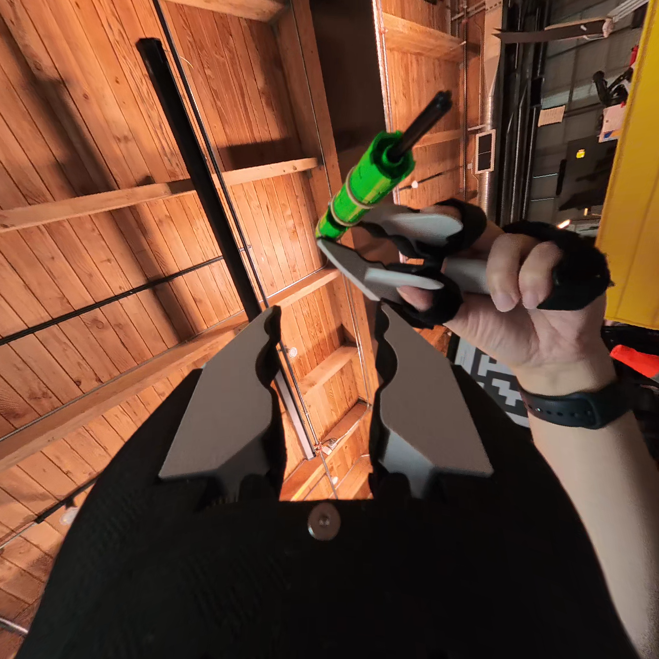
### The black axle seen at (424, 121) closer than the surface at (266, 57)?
Yes

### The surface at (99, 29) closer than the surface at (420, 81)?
Yes

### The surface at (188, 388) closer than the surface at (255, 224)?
Yes

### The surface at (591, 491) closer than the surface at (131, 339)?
Yes

